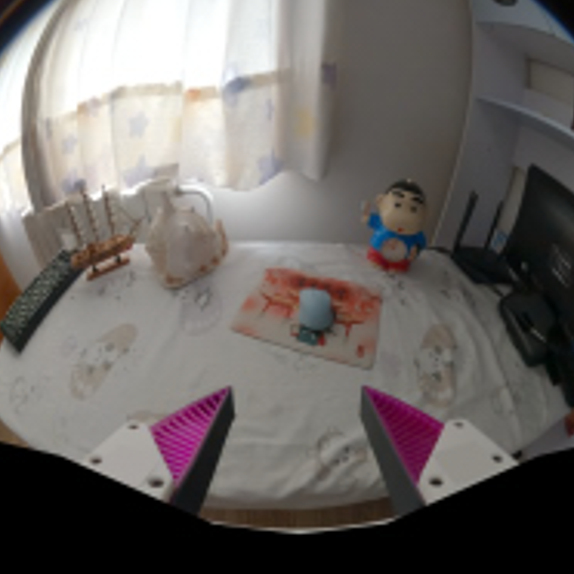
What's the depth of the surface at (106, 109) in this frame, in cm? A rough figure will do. 53 cm.
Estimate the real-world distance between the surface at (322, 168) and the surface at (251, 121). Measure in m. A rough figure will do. 0.25 m.
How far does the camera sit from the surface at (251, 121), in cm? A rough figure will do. 57 cm.
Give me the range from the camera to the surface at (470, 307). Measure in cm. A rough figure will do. 55 cm.
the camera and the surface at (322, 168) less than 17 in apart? No.
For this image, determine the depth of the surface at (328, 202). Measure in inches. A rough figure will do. 33 in.
